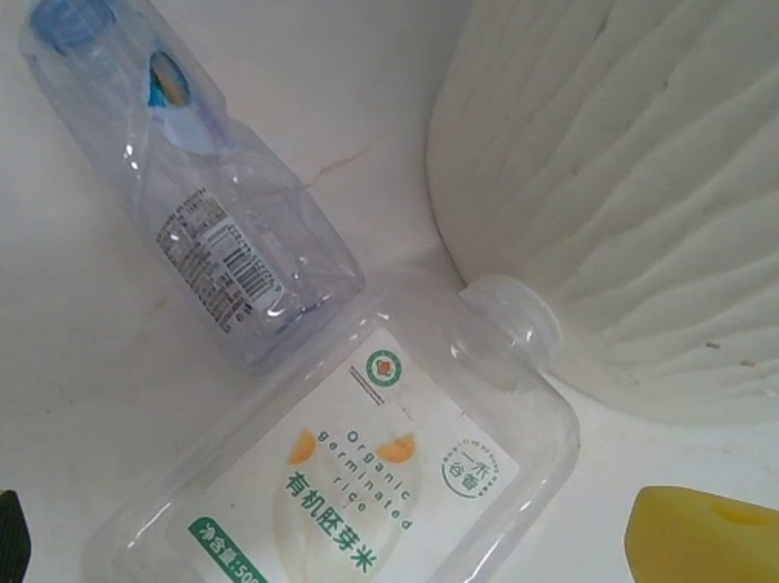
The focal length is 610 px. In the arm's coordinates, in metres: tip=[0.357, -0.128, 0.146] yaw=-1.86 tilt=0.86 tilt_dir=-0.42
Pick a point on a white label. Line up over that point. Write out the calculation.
White label: pixel (345, 496)
Where the gripper would land: (283, 532)
Gap right in the picture ≈ 0.017 m
Gap up in the picture ≈ 0.009 m
Picture right, in the arm's axes = (cos(yaw), sin(yaw)) = (cos(-1.86), sin(-1.86)) = (-0.285, -0.958)
Picture up, in the arm's axes = (-sin(yaw), cos(yaw)) = (0.958, -0.285)
Move = gap right × picture right + gap up × picture up = 0.017 × (-0.285, -0.958) + 0.009 × (0.958, -0.285) = (0.004, -0.019) m
Goal = tip + move = (0.357, -0.128) + (0.004, -0.019) = (0.361, -0.147) m
Length of the move = √(0.004² + (-0.019)²) = 0.019 m
Lined up before moving (within 0.02 m)? 0.019 < 0.02, so yes
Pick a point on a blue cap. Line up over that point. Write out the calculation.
Blue cap: pixel (73, 16)
Where the gripper would land: (283, 532)
Gap right in the picture ≈ -0.085 m
Gap up in the picture ≈ 0.187 m
Picture right, in the arm's axes = (cos(yaw), sin(yaw)) = (cos(-1.86), sin(-1.86)) = (-0.285, -0.958)
Picture up, in the arm's axes = (-sin(yaw), cos(yaw)) = (0.958, -0.285)
Move = gap right × picture right + gap up × picture up = -0.085 × (-0.285, -0.958) + 0.187 × (0.958, -0.285) = (0.203, 0.028) m
Goal = tip + move = (0.357, -0.128) + (0.203, 0.028) = (0.560, -0.100) m
Length of the move = √(0.203² + 0.028²) = 0.205 m
Lined up before moving (within 0.02 m)? 0.205 ≥ 0.02, so no
